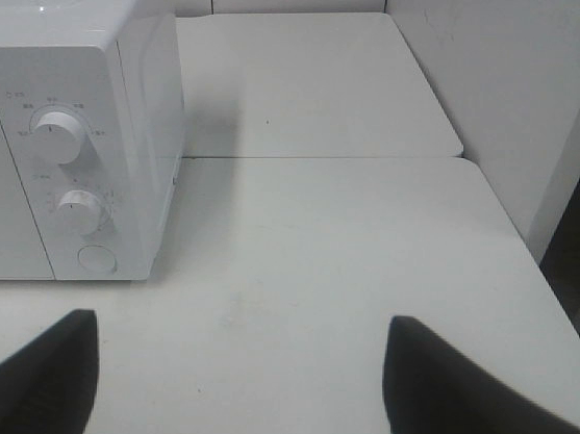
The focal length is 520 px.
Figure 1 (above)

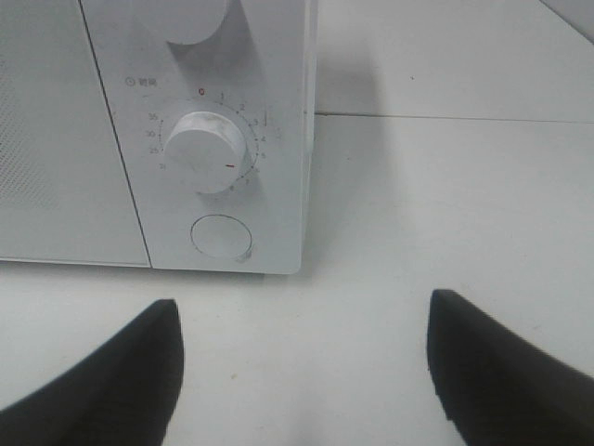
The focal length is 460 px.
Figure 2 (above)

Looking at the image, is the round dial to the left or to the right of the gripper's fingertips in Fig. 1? Left.
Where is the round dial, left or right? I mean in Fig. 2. Left.
